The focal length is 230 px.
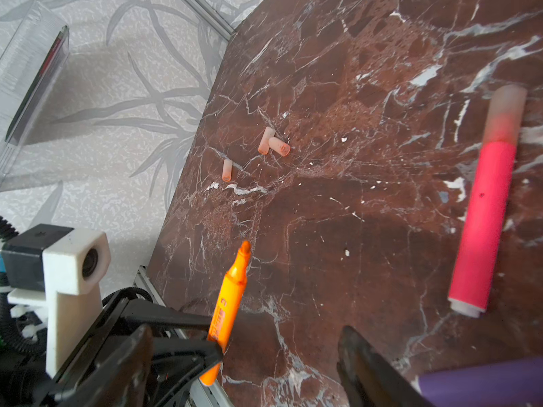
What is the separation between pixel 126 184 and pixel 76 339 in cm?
52.6

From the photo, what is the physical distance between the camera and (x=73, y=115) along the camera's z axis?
493 millimetres

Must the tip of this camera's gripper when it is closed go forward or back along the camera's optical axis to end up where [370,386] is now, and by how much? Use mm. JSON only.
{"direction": "back", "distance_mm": 18}

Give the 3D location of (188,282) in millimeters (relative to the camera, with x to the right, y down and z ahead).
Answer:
(-149, 132, 390)

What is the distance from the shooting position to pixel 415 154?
0.202 metres

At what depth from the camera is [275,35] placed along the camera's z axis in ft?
1.523

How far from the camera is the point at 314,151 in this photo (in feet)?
0.929

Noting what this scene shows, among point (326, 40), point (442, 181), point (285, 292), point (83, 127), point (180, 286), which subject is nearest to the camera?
point (442, 181)

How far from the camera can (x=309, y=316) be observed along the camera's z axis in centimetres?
21.7

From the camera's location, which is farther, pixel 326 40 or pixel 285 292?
pixel 326 40

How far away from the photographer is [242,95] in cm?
48.5

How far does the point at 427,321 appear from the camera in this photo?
0.529ft

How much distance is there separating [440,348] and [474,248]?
0.060m

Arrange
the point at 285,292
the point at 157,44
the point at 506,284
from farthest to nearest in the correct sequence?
the point at 157,44 → the point at 285,292 → the point at 506,284

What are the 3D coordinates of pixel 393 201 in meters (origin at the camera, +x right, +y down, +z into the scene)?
(0.097, -0.001, 0.201)

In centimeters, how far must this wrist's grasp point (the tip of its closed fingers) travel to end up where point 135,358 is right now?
3.9

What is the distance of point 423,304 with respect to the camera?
6.51 inches

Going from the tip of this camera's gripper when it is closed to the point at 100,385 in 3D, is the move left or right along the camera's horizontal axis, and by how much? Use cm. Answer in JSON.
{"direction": "left", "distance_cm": 3.4}

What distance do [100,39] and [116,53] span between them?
1.63 inches

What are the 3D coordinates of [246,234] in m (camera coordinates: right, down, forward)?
(-0.038, 0.042, 0.321)

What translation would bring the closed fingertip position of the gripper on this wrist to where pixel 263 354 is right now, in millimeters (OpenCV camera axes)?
(4, 95, 144)

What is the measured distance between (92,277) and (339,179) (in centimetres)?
22.5

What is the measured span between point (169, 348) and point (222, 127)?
44.0 cm

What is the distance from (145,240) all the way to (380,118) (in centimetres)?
63.1

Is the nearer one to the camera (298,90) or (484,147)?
(484,147)

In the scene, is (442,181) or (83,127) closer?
(442,181)

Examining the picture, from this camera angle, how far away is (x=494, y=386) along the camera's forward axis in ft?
0.415
